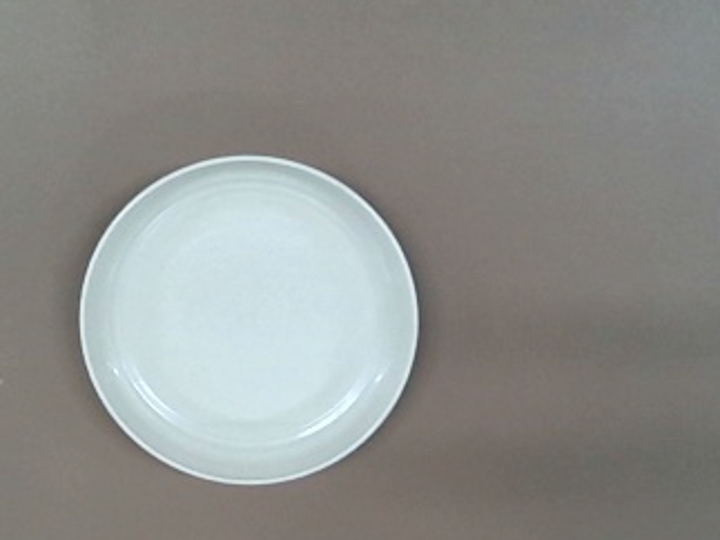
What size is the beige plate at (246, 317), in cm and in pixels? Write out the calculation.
Actual span ~ 20.0 cm
Opposite edges: (79, 321), (420, 321)
Span in the image = 420 - 79 = 341 px
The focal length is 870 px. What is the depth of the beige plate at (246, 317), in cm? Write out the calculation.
Depth = focal length * actual span / span in the image = 870 * 20.0 / 341 = 51.0 cm
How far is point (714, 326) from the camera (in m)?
0.542
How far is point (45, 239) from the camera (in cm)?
51.1
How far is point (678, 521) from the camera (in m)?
0.577
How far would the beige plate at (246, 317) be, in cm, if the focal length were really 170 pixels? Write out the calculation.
Depth = focal length * actual span / span in the image = 170 * 20.0 / 341 = 10.0 cm
